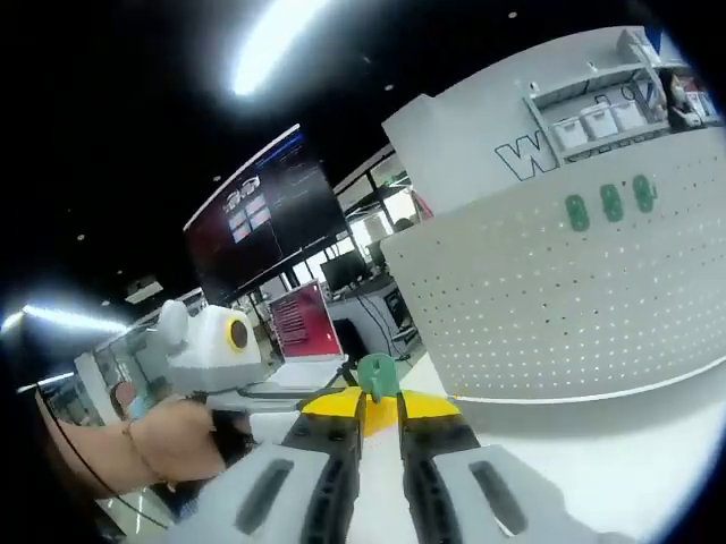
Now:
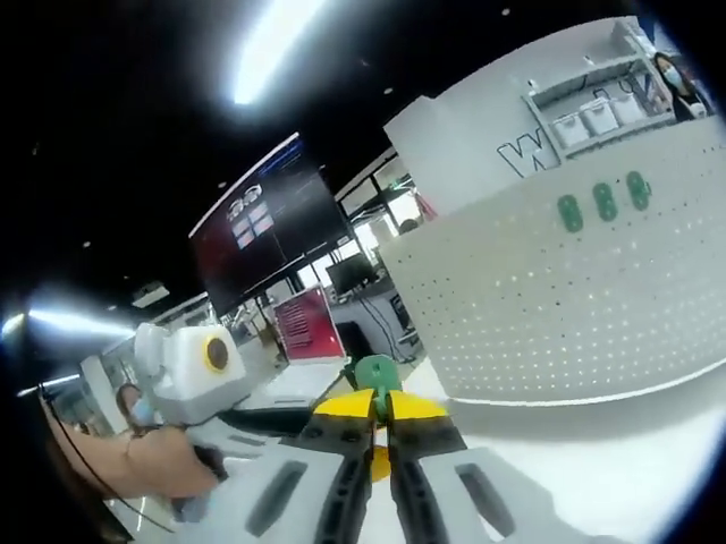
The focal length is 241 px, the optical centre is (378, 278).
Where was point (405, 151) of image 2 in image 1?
[404, 147]
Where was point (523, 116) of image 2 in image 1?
[523, 117]
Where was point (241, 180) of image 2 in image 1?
[238, 172]
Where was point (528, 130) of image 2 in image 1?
[527, 132]
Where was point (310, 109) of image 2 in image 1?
[309, 104]
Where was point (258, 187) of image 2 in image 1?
[256, 179]
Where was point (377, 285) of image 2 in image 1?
[371, 282]
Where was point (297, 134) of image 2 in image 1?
[298, 126]
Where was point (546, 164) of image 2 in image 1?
[544, 167]
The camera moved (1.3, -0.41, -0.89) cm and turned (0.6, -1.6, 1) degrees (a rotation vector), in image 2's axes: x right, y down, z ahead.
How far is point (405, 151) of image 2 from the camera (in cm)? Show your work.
Same point in image 1: (404, 147)
Lens distortion: too large to triangulate
Estimated depth ≈ 270.3 cm
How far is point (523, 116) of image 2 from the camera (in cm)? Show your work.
Same point in image 1: (523, 117)
Lens distortion: too large to triangulate
Estimated depth ≈ 177.8 cm
